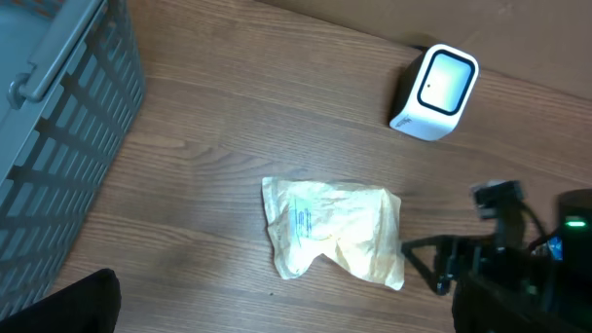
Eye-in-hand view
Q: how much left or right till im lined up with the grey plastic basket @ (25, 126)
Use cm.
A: Left by 15.1 centimeters.
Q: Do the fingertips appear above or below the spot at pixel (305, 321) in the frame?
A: Above.
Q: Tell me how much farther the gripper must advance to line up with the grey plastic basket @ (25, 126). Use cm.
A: Roughly 10.8 centimeters.
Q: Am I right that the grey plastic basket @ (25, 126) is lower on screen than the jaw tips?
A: No.
